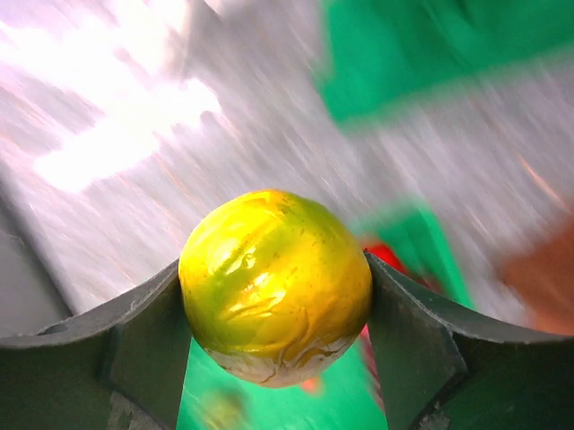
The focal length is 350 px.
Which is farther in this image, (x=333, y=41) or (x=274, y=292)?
(x=333, y=41)

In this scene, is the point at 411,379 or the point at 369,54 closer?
the point at 411,379

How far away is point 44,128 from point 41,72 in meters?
0.066

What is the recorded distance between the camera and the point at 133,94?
40.6 cm

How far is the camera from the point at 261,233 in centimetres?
10.5

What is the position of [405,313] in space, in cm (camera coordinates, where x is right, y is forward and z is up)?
(3.4, 9.8, -2.7)

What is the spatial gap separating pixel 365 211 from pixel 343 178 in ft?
0.152

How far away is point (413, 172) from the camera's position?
407 mm

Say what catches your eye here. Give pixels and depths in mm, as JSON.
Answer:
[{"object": "round yellow-green toy fruit", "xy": [273, 287], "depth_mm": 99}]

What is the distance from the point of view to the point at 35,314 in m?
0.408

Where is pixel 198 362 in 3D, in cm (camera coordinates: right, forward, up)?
(-10.1, 40.8, -17.2)

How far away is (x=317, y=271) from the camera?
10.2 cm

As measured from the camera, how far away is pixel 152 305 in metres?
0.096

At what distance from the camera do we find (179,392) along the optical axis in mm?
120

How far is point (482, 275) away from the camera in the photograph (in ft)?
1.340

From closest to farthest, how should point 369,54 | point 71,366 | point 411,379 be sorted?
point 71,366, point 411,379, point 369,54

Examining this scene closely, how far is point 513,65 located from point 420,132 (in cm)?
11.3

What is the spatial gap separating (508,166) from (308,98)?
0.810ft
